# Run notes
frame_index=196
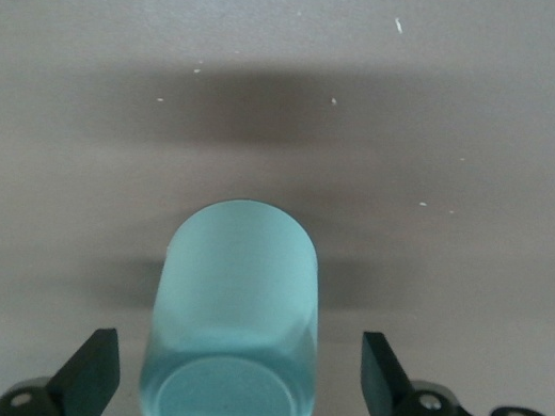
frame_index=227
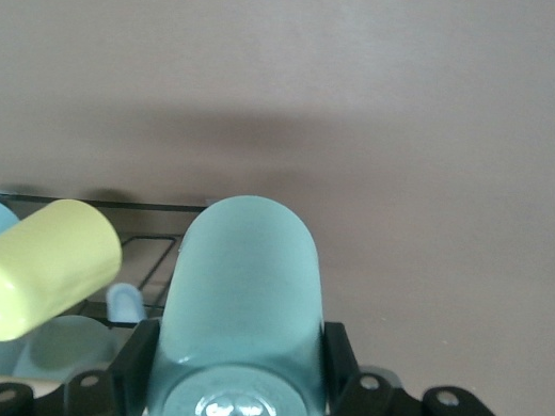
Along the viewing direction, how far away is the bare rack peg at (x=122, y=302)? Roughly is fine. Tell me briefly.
0.35 m from the camera.
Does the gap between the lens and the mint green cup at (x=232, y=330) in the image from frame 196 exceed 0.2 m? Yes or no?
No.
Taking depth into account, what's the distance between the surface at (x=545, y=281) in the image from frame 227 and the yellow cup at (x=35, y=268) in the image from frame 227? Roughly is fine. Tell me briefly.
Best guess: 0.43 m.
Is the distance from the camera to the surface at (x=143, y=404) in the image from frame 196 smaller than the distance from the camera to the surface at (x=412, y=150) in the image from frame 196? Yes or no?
Yes.
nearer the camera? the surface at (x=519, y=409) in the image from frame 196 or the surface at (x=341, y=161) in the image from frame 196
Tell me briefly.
The closer one is the surface at (x=519, y=409) in the image from frame 196.
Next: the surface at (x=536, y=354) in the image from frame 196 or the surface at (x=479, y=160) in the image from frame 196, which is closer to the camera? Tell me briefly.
That's the surface at (x=479, y=160) in the image from frame 196.
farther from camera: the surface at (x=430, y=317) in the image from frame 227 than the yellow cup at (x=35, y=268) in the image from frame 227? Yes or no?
Yes.
